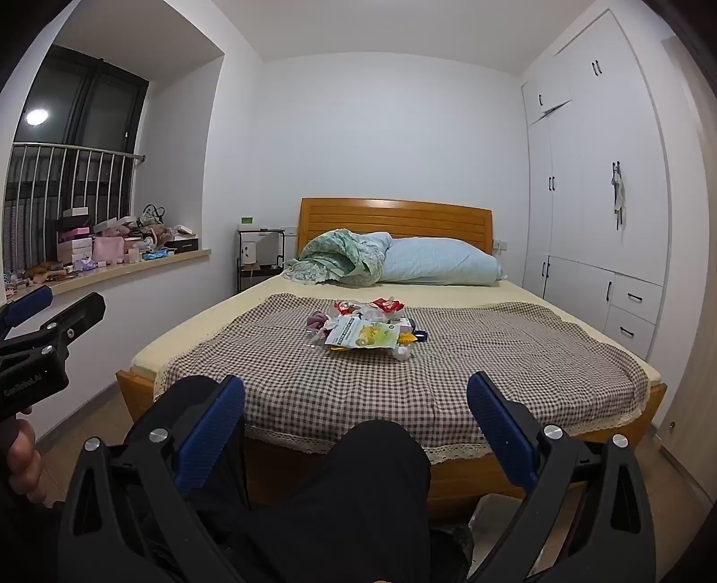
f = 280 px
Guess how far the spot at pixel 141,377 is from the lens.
Around 0.55 m.
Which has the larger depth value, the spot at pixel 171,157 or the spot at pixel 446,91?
The spot at pixel 446,91.
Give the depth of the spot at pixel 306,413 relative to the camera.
Around 0.51 m.
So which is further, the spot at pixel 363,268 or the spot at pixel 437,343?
The spot at pixel 363,268.
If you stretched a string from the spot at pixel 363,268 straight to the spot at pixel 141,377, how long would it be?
Around 1.25 m.
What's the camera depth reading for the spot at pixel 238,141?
Around 2.04 m.
